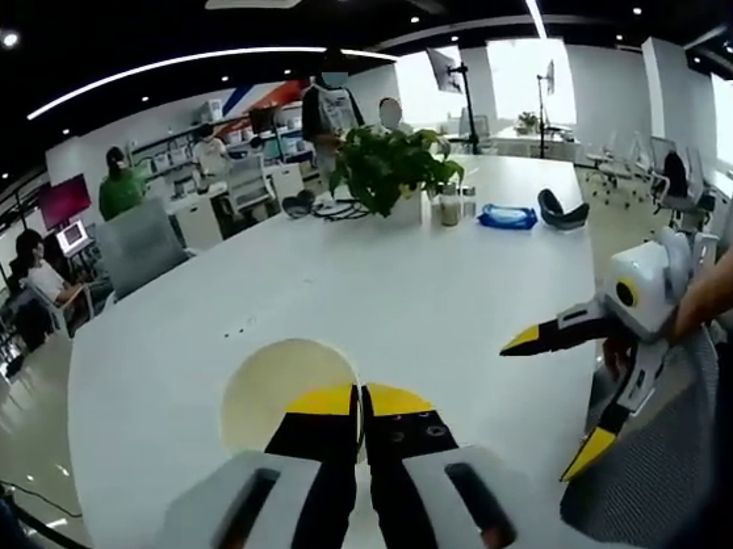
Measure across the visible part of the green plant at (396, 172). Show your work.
True size: about 37.6 cm
Edges: (335, 170), (463, 175)
Size in pixels = sqrt((463 - 335)^2 + (175 - 170)^2) = 128 px
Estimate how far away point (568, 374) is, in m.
0.275
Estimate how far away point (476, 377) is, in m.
0.327
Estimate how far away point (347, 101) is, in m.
1.586
